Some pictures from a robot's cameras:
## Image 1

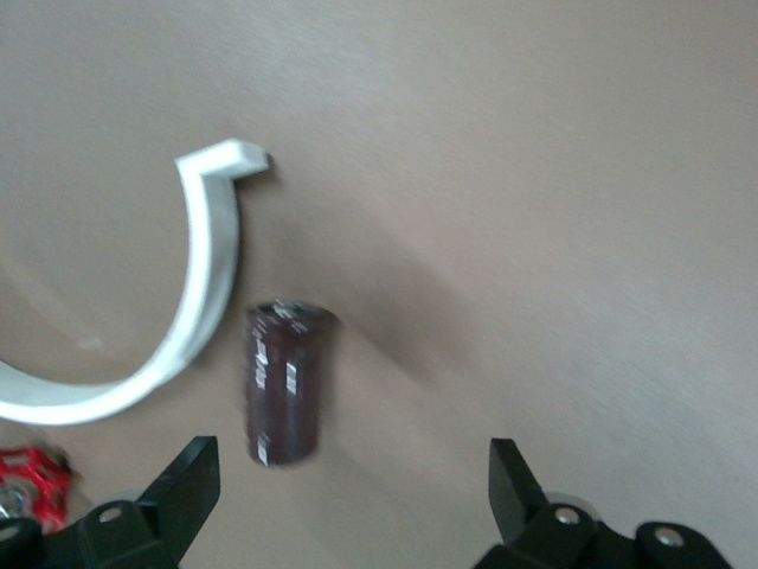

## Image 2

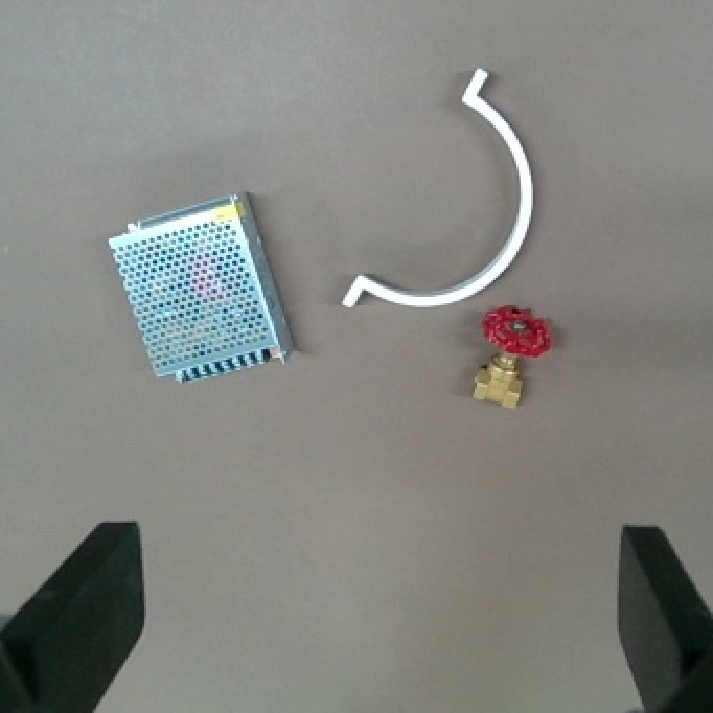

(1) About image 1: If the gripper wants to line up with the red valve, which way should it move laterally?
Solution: Left
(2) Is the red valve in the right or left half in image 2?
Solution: Right
